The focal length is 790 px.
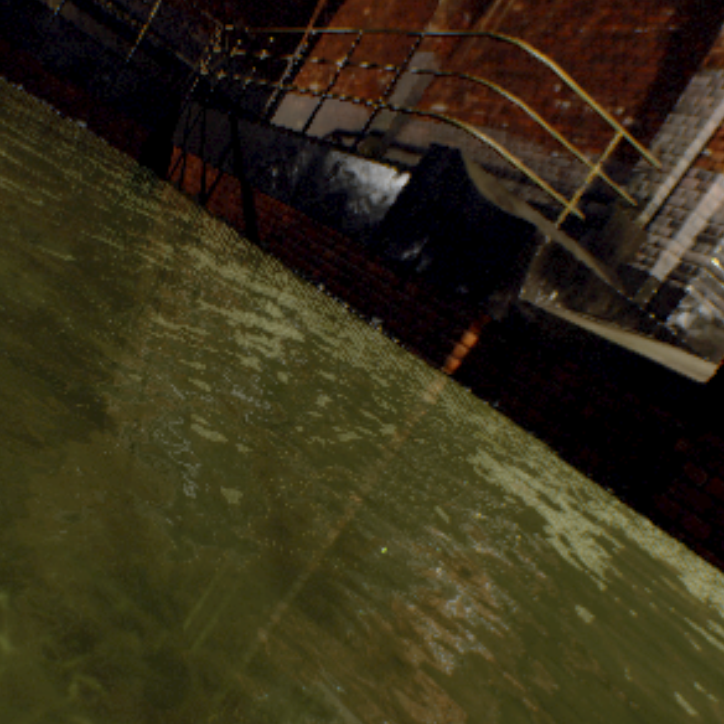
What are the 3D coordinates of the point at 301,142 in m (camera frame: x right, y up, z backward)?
(-0.73, 2.35, -8.71)

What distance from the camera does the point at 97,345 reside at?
11214mm

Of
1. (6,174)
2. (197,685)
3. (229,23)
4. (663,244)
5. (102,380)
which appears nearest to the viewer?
(197,685)

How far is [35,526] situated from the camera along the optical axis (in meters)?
7.59

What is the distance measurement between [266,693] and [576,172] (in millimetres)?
6155

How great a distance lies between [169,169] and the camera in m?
12.0

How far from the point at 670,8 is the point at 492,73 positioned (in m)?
2.37

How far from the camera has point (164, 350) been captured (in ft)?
30.6

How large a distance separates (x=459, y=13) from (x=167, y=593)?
890 centimetres

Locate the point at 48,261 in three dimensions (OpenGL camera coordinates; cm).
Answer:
(-531, 168, -1267)

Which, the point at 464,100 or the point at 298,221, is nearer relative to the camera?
the point at 298,221

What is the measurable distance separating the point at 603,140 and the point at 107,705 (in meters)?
7.25

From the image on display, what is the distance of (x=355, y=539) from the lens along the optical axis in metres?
5.83

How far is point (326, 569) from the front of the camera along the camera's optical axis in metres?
5.89

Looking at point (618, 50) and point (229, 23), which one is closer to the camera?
point (618, 50)

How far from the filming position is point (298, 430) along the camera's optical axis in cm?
659

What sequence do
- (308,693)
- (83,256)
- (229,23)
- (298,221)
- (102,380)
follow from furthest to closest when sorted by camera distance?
(229,23) > (83,256) > (102,380) > (298,221) > (308,693)

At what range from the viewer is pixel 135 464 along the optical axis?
863cm

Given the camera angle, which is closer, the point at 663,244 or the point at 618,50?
the point at 663,244

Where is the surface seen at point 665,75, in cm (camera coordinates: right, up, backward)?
(287, 280, -864)

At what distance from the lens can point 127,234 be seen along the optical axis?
12.3 meters

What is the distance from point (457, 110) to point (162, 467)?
20.6 ft

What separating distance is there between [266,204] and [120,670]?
5.15 metres
